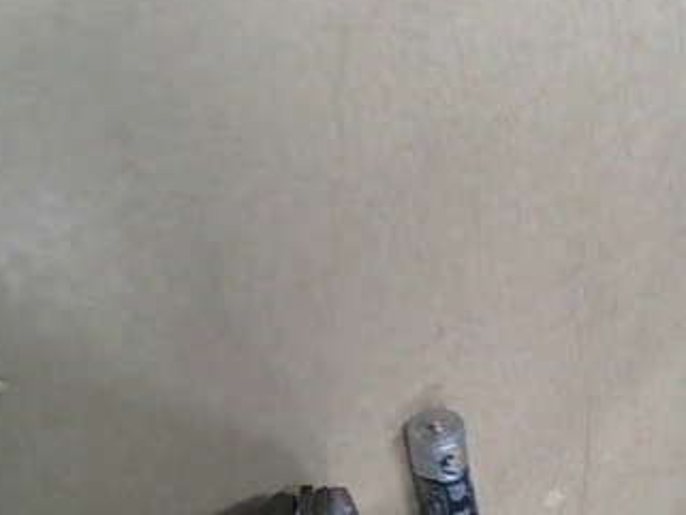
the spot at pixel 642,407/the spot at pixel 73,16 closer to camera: the spot at pixel 73,16
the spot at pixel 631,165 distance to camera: 182 millimeters
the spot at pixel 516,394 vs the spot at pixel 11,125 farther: the spot at pixel 516,394
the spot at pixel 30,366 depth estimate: 116 millimeters
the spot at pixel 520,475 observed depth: 186 millimeters
